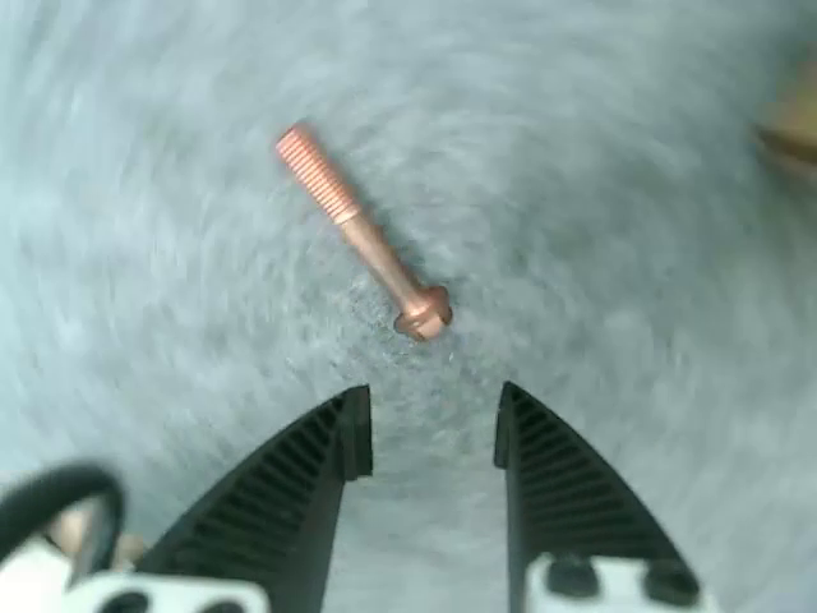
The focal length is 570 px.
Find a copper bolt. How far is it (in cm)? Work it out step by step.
Location: (424, 318)
Edges: (277, 143), (440, 331)
Size in pixels = sqrt((440 - 277)**2 + (331 - 143)**2) = 249 px
Actual size ~ 7.6 cm
Depth = focal length * actual size / size in pixels = 570 * 7.6 / 249 = 17.4 cm
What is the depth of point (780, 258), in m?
0.184
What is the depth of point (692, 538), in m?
0.243
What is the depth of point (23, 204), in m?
0.176
